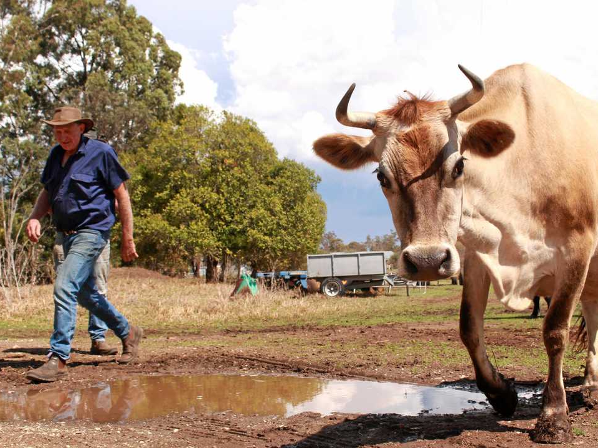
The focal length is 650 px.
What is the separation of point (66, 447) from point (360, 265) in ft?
76.5

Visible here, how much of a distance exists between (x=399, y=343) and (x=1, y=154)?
34198mm

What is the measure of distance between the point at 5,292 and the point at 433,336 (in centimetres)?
906

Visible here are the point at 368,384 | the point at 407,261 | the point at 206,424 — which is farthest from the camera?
the point at 368,384

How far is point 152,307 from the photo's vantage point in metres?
14.7

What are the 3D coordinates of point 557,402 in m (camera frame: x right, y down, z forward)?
(1.62, 1.12, 4.06)

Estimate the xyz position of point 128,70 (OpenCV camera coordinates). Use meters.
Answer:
(-10.06, -9.11, 38.98)

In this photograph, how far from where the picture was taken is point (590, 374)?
5.44 m

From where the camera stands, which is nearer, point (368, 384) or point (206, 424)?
point (206, 424)

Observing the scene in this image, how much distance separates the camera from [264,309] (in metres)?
14.6

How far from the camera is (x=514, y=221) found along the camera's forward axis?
4387mm

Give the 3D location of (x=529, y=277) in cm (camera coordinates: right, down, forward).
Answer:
(158, 36, 444)

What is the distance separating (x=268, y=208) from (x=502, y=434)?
29921 mm

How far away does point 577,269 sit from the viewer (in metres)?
4.32

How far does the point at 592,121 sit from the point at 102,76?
35747 millimetres

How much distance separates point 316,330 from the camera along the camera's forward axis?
1069cm

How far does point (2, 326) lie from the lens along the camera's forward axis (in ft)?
36.1

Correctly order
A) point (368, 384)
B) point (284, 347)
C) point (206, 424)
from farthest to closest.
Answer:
point (284, 347)
point (368, 384)
point (206, 424)

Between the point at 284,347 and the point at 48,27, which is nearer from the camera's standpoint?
the point at 284,347

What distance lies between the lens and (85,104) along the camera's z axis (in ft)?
123

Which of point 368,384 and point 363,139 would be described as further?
point 368,384

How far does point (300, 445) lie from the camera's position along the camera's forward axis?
3790mm

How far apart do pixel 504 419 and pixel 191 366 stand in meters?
3.40
